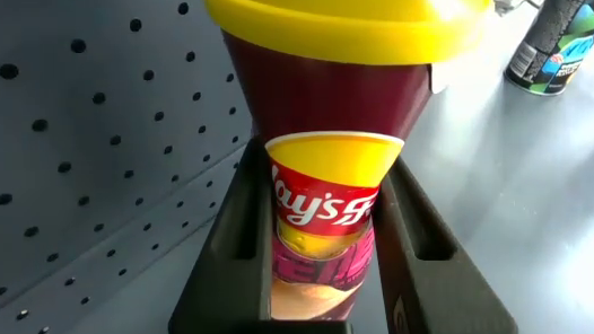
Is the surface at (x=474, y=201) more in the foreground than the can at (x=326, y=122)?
no
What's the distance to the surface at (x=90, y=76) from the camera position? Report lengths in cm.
about 16.2cm
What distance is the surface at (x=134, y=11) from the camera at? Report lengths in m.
about 0.160m
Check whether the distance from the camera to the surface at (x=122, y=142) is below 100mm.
no
